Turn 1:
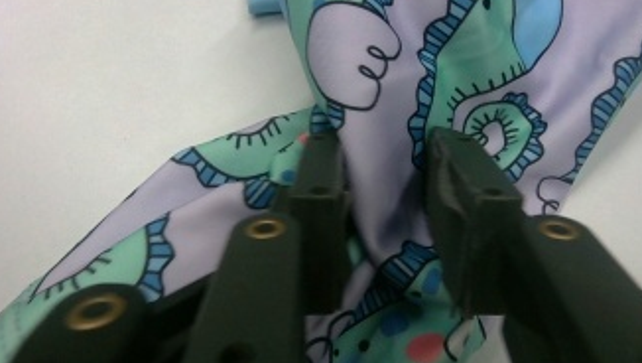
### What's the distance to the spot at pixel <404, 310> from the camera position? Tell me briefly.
Maybe 9.2 cm.

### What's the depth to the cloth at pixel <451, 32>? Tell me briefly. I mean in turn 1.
10.5 cm or so.

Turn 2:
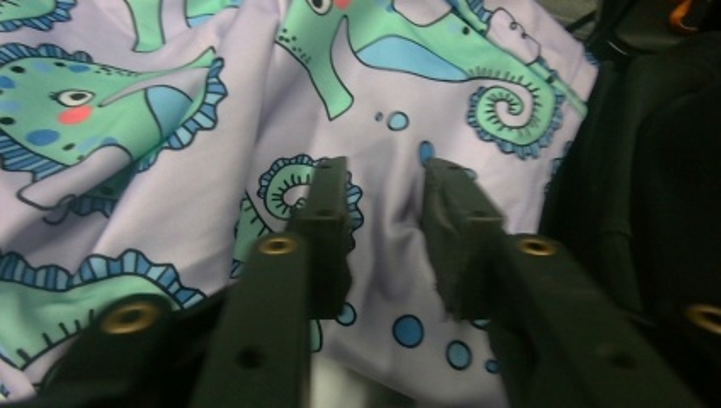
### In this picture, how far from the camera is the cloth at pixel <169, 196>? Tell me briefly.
It's 10.0 cm away.

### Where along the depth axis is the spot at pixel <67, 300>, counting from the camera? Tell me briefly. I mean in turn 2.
About 8.8 cm.

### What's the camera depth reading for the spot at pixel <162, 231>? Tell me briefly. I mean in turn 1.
Close to 10.4 cm.

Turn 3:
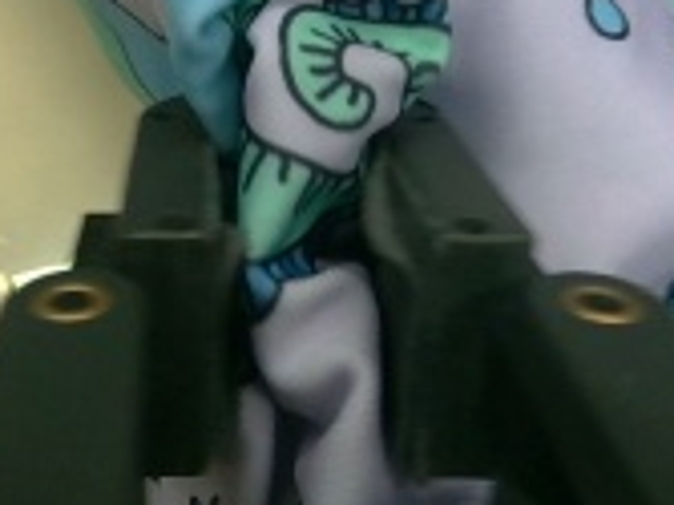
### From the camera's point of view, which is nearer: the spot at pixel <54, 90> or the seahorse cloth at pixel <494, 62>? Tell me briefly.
The seahorse cloth at pixel <494, 62> is closer.

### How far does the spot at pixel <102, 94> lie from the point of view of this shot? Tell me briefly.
Depth: 18.0 cm.

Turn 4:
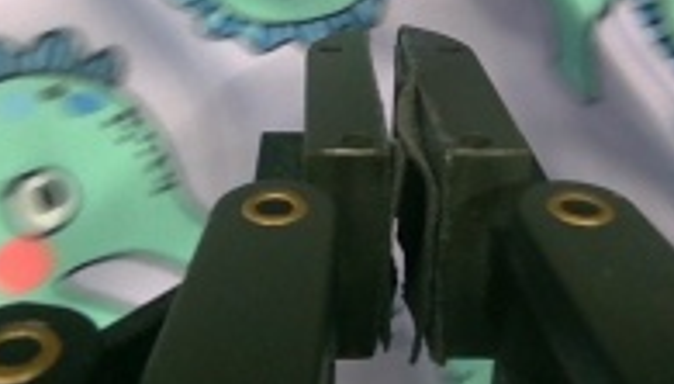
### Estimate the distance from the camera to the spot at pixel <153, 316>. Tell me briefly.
7.0 cm.

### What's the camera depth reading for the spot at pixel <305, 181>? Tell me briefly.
Roughly 8.1 cm from the viewpoint.

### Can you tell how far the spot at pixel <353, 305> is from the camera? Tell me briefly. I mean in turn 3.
It's about 9.1 cm away.

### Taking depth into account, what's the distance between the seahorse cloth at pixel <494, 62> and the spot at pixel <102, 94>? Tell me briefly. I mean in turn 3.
Roughly 9.8 cm in a straight line.

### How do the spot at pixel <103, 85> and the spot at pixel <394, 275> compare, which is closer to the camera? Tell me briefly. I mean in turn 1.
The closer one is the spot at pixel <394, 275>.

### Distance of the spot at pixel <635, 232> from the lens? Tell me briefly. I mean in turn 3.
12.1 cm or so.

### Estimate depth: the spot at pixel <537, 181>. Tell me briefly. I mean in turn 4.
Approximately 8.2 cm.

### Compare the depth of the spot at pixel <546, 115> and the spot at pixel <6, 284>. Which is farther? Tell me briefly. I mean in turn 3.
The spot at pixel <6, 284> sits farther back.

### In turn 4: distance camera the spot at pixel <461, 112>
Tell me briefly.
Maybe 8.6 cm.

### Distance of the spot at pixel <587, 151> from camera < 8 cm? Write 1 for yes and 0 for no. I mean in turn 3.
0

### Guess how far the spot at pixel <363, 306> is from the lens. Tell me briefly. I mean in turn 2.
The camera is 9.2 cm from the spot at pixel <363, 306>.

